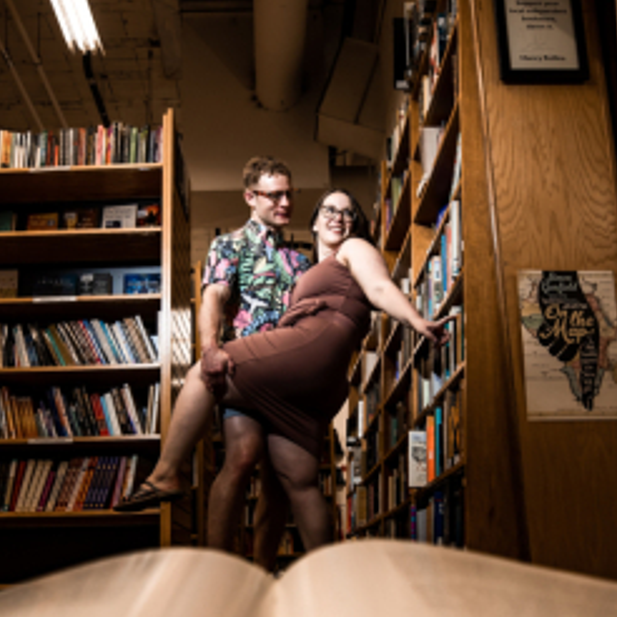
What is the maximum extent of the man? No need to be exact.
1.6m
